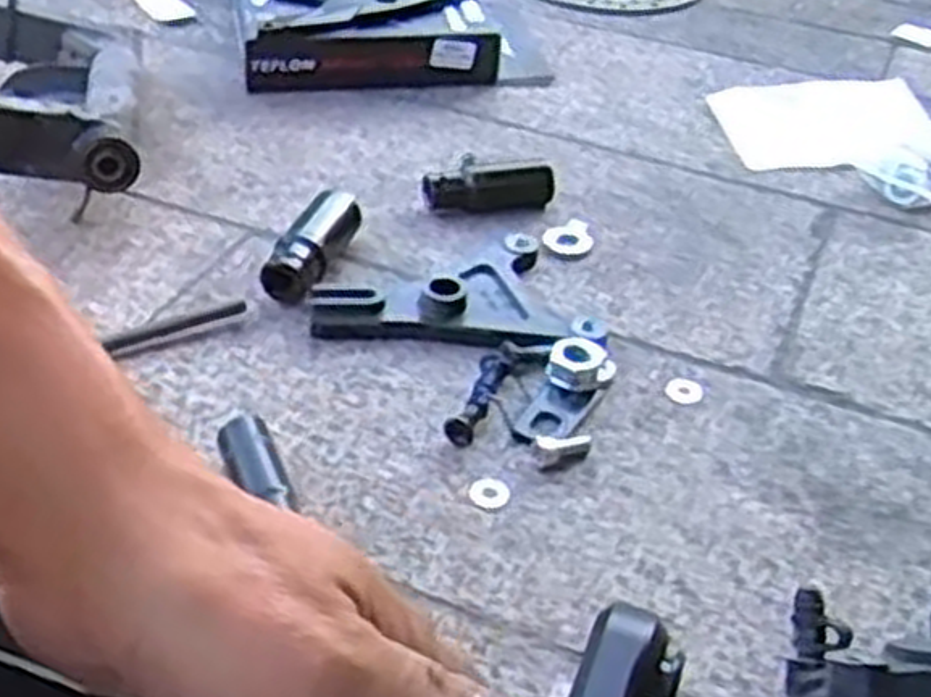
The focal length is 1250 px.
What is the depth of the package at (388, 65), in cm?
87.0
